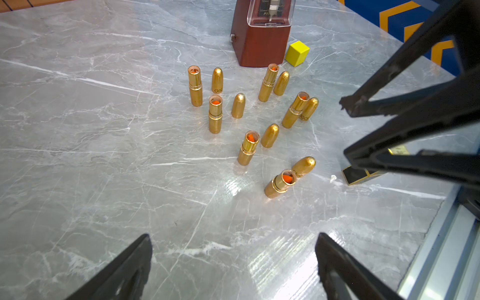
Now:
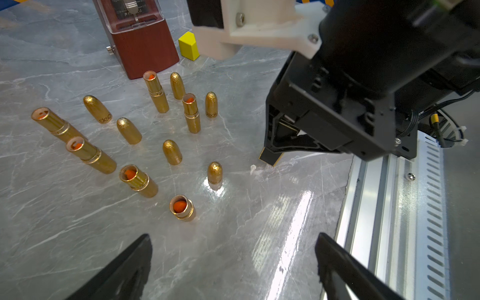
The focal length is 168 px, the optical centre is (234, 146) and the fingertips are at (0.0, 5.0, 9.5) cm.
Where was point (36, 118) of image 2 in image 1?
[189, 72]
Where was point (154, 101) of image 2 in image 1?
[261, 89]
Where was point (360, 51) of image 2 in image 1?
out of view
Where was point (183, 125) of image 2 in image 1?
[277, 117]
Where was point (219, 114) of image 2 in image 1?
[309, 120]
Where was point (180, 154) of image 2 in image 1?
[274, 140]
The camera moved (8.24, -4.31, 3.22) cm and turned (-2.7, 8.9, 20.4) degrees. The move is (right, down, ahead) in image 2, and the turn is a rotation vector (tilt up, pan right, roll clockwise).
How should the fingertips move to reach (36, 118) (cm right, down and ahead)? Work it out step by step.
Match in image 1: (189, 72)
Lens distortion: small
Without the rotation = (189, 72) rotated by (2.7, -8.9, -20.4) degrees = (132, 84)
Shift in x = 132 − 36 = 96 px
Pixels from centre = 132 − 234 = -102 px
Depth = (focal length × move right − pixels from centre × move ahead) / shift = (168 × 8.24 − (-102) × 3.22) / 96 = (1384.32 − (-328.44)) / 96 = 1712.76 / 96 = 17.8 cm
Right of the camera ≈ -21.1 cm
Down from the camera ≈ -2.8 cm
From the fingertips = (right, down, depth) − fingertips = (-21.1, -2.8, 17.8) − (0.0, 5.0, 9.5) = (-21.1, -7.8, 8.3) cm
Is that point where the fingertips would close? no
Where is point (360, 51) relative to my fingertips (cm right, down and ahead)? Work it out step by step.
Match in image 1: out of view, so can't triangulate
Depth ≈ 7.9 cm
Right of the camera ≈ 5.9 cm
Down from the camera ≈ -4.2 cm
From the fingertips = (right, down, depth) − fingertips = (5.9, -4.2, 7.9) − (0.0, 5.0, 9.5) = (5.9, -9.2, -1.6) cm
Is that point where the fingertips would close? no
